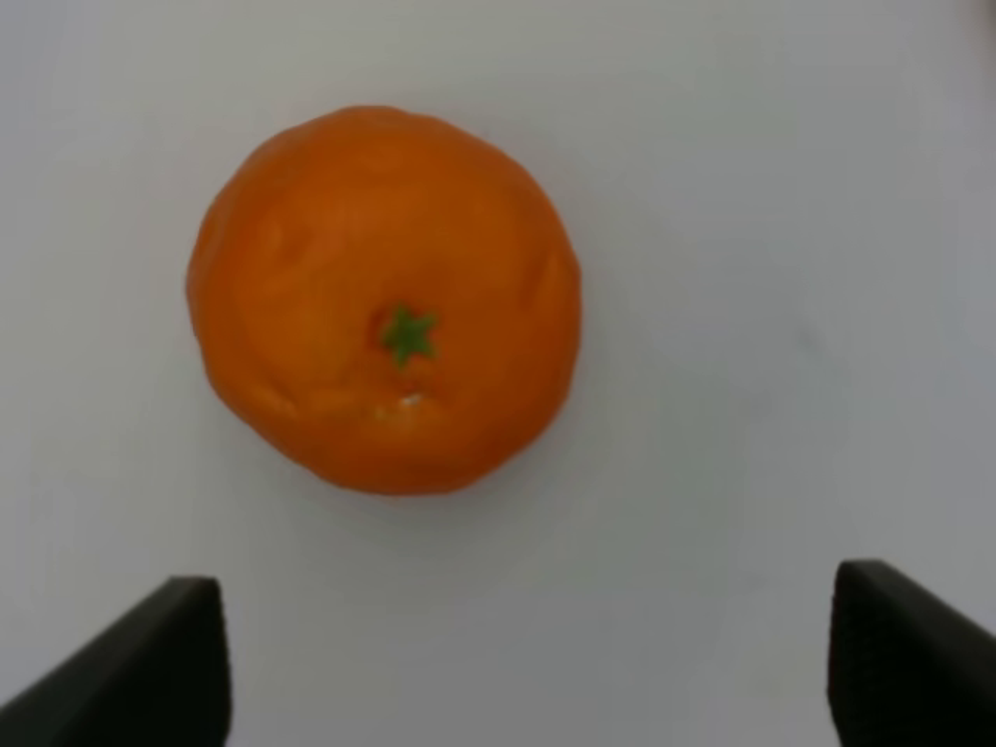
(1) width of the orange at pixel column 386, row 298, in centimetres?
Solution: approximately 6.9 centimetres
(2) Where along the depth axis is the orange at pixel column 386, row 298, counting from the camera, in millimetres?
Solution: approximately 151 millimetres
